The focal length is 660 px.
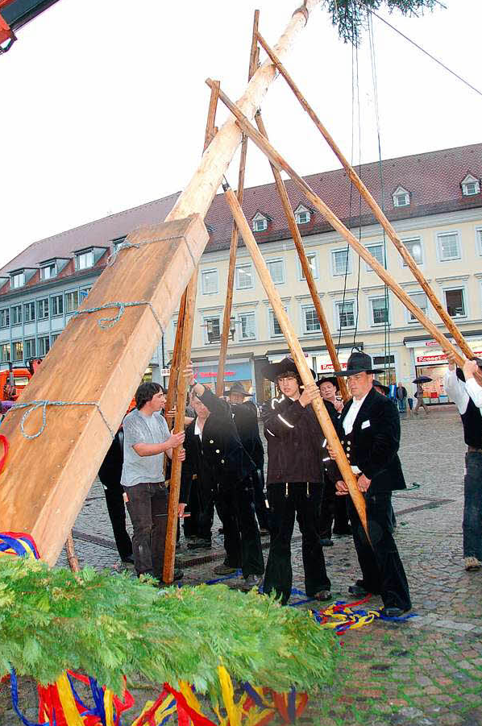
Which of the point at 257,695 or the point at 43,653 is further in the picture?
the point at 257,695

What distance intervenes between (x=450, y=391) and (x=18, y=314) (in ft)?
157

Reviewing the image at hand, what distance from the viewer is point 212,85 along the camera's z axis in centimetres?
568

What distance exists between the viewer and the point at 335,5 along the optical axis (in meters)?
8.19

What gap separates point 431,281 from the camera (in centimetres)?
3647

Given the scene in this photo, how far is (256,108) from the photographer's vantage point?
5.79 m

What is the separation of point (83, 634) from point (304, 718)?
1.67 meters

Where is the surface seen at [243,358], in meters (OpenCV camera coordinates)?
(0.17, -0.31, 40.89)

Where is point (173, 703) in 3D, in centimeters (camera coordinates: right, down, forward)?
(-35, 175, 342)

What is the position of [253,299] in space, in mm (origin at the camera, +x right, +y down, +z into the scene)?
(775, -3972, 40894)

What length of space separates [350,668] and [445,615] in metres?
1.11

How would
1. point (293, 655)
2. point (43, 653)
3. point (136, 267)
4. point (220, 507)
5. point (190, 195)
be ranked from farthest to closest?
point (220, 507)
point (190, 195)
point (136, 267)
point (293, 655)
point (43, 653)

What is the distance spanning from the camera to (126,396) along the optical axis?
310cm

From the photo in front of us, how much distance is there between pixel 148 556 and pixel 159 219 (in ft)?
129

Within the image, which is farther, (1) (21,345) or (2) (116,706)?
(1) (21,345)

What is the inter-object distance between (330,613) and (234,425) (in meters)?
2.23

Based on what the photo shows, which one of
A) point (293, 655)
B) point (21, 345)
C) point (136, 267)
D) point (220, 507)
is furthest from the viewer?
point (21, 345)

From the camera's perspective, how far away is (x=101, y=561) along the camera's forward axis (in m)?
6.81

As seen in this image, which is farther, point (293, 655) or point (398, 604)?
point (398, 604)

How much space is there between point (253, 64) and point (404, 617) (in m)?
5.43

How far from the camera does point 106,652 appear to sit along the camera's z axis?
6.49 ft

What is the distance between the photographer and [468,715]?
122 inches

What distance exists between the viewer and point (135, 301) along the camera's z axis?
3.37 metres
